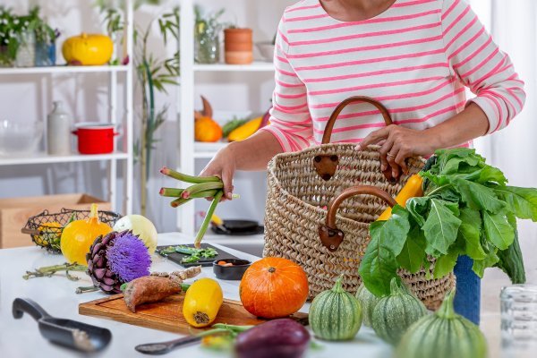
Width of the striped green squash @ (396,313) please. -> roughly 0.10 m
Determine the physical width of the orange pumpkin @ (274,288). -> roughly 0.14 m
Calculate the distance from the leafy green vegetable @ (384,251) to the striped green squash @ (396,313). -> roughly 0.17 m
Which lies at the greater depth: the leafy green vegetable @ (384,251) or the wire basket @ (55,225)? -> the wire basket
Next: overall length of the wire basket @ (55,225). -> roughly 0.25 m
